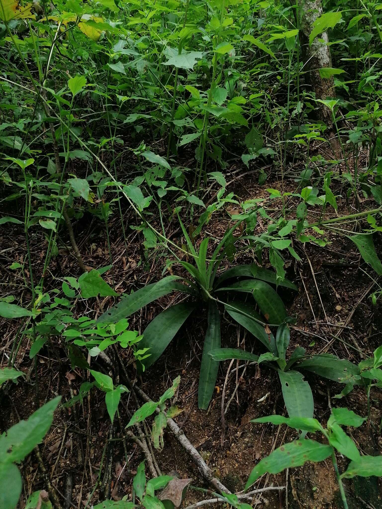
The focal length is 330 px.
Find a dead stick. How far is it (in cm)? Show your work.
Position in the image: (188, 448)
Endpoints: (130, 382), (225, 492)
Apparent size = sqrt((225 - 130)^2 + (492 - 382)^2) = 145 px
Real size ≈ 28.8 cm
Depth = focal length * real size / apparent size = 330 * 28.8 / 145 = 65.5 cm
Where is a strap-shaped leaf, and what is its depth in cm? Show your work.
Position in the image: (208, 359)
Endpoints: (204, 409), (215, 302)
Apparent size = sqrt((215 - 204)^2 + (409 - 302)^2) = 108 px
Real size ≈ 24.1 cm
Depth = focal length * real size / apparent size = 330 * 24.1 / 108 = 73.6 cm
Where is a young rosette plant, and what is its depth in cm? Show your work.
Position in the image: (208, 298)
Endpoints: (98, 322), (294, 284)
Apparent size = sqrt((294 - 98)^2 + (322 - 284)^2) = 200 px
Real size ≈ 48.3 cm
Depth = focal length * real size / apparent size = 330 * 48.3 / 200 = 79.7 cm
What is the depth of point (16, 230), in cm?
111.1
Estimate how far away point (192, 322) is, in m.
0.859
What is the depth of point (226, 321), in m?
0.845
